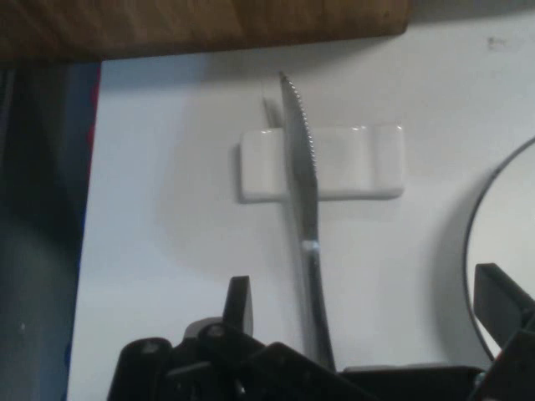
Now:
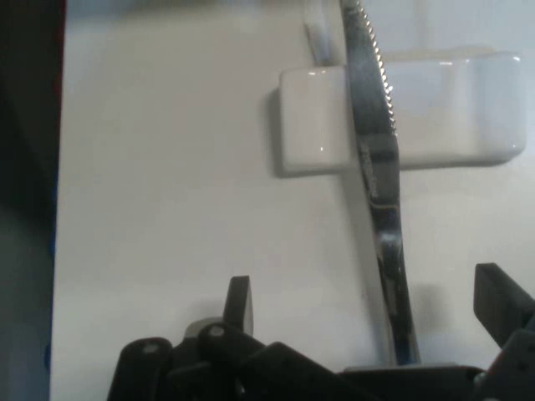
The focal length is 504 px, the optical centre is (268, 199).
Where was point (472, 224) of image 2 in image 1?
[372, 241]
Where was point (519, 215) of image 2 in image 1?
[405, 235]
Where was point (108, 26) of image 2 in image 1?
[126, 95]
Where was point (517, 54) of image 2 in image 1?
[399, 124]
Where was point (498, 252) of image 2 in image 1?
[389, 263]
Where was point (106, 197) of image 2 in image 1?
[116, 215]
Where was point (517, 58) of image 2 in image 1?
[399, 127]
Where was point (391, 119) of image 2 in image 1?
[314, 165]
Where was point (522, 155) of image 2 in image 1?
[404, 194]
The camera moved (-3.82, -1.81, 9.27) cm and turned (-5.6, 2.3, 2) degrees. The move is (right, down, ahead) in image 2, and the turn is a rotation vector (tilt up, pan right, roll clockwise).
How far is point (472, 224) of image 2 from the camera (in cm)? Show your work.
Match in image 1: (372, 241)
Lens distortion: small
Corrected for the turn = (372, 241) rotated by (5.6, -2.3, -2) degrees = (351, 188)
Shift in x = 351 − 472 = -121 px
Pixels from centre = 351 − 268 = 83 px
Depth = (focal length × move right − pixels from centre × move ahead) ÷ shift = (504 × (-3.82) − 83 × 9.27) ÷ (-121) = (-1925.28 − 769.41) ÷ (-121) = -2694.69 ÷ (-121) = 22.3 cm
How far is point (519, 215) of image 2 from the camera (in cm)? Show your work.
Match in image 1: (405, 235)
Lens distortion: small
Corrected for the turn = (405, 235) rotated by (5.6, -2.3, -2) degrees = (384, 181)
Shift in x = 384 − 519 = -135 px
Pixels from centre = 384 − 268 = 116 px
Depth = (focal length × move right − pixels from centre × move ahead) ÷ shift = (504 × (-3.82) − 116 × 9.27) ÷ (-135) = (-1925.28 − 1075.32) ÷ (-135) = -3000.6 ÷ (-135) = 22.2 cm
